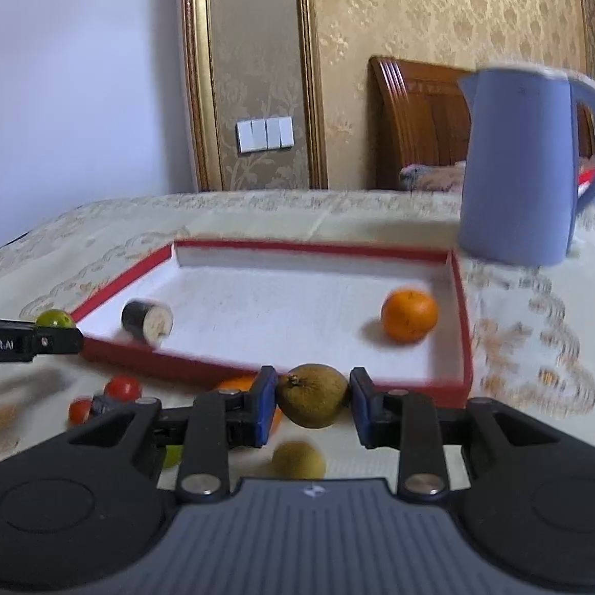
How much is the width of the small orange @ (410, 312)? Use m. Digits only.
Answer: 0.044
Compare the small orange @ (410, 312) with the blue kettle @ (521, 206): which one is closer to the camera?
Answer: small orange
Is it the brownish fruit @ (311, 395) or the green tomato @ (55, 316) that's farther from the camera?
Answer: green tomato
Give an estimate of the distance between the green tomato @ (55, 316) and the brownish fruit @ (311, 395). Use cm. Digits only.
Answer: 21.4
